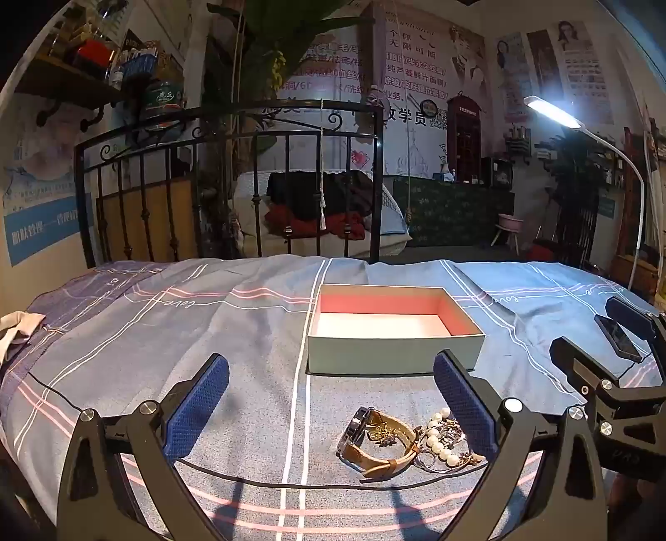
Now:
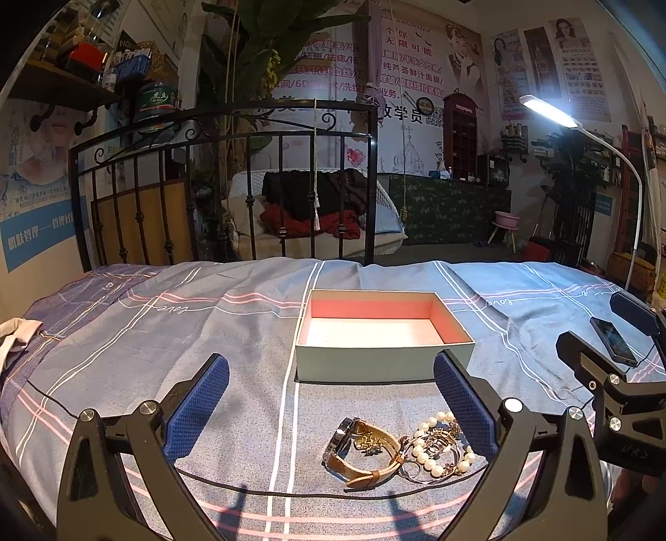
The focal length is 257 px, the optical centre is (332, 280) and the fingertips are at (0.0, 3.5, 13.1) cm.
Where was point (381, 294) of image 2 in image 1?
[390, 289]
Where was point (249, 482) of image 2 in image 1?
[261, 474]
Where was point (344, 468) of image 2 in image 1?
[360, 457]
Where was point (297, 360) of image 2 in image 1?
[309, 352]
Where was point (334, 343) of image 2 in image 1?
[346, 335]
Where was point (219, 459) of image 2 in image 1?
[230, 451]
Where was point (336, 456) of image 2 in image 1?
[352, 445]
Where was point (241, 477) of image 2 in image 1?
[252, 469]
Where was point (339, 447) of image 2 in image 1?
[354, 438]
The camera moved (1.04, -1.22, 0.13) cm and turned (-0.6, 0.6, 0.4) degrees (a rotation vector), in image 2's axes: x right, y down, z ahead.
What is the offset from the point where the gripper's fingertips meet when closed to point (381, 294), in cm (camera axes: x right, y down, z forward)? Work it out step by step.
Match in image 1: (390, 289)
Lens distortion: small
With the camera's turn undone = (390, 289) rotated by (0.6, -0.6, -0.4) degrees = (387, 286)
Disparity in y = 286 - 294 = -8 px, too small to triangulate
Estimated depth ~ 38.7 cm
Right of the camera ~ 7.5 cm
Down from the camera ~ 2.2 cm
Offset = (right, down, depth) - fingertips = (7.5, 2.2, 38.7) - (0.0, 3.5, 13.1) = (7.5, -1.3, 25.6) cm
Between the fingers? no
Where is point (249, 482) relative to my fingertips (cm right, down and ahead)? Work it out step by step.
Match in image 1: (261, 474)
Lens distortion: too large to triangulate
Estimated depth ~ 14.1 cm
Right of the camera ~ -6.3 cm
Down from the camera ~ 15.2 cm
Offset = (right, down, depth) - fingertips = (-6.3, 15.2, 14.1) - (0.0, 3.5, 13.1) = (-6.3, 11.7, 1.0) cm
Between the fingers? no
